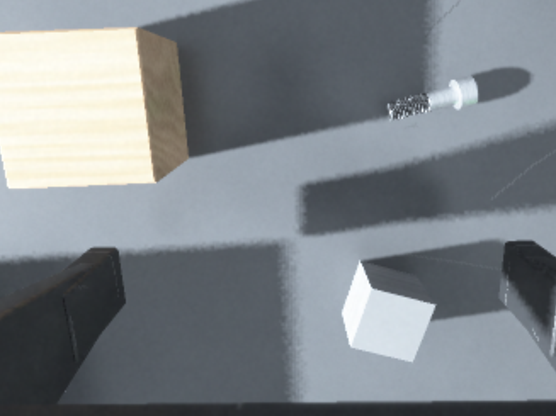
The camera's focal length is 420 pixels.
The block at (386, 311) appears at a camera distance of 13 centimetres.
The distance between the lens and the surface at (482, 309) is 15 centimetres.
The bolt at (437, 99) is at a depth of 12 centimetres.
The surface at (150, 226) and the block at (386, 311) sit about 8 centimetres from each other.
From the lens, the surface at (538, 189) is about 14 centimetres away.
